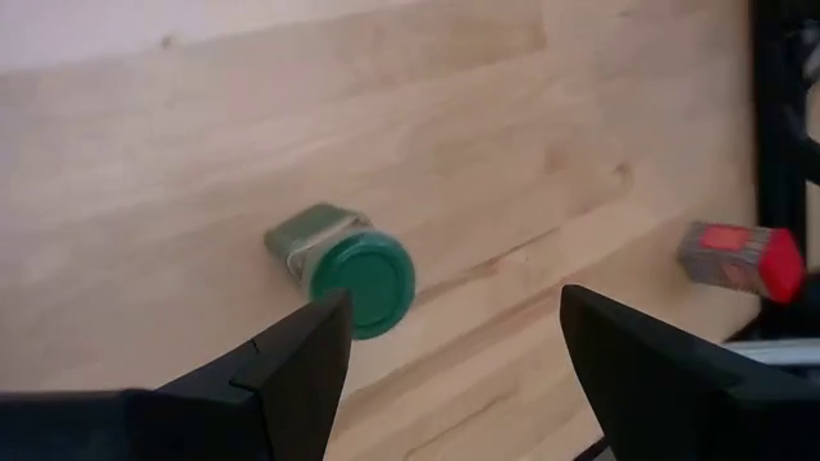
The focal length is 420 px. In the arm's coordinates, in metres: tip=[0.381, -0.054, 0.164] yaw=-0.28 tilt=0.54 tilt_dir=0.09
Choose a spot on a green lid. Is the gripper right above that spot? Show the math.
Green lid: at (365, 264)
Where the gripper would land: (361, 261)
Gap right in the image ≈ 0.002 m
Gap up in the image ≈ -0.001 m
Image right, in the arm's axes = (cos(yaw), sin(yaw)) = (cos(-0.28), sin(-0.28)) = (0.961, -0.276)
Image up, in the arm's axes = (-sin(yaw), cos(yaw)) = (0.276, 0.961)
Move = gap right × image right + gap up × image up = 0.002 × (0.961, -0.276) + (-0.001) × (0.276, 0.961) = (0.002, -0.002) m
Target = tip + move = (0.381, -0.054) + (0.002, -0.002) = (0.383, -0.056) m
Distance to move = √(0.002² + (-0.002)²) = 0.003 m
Lined up (within 0.02 m)? 0.003 < 0.02, so yes
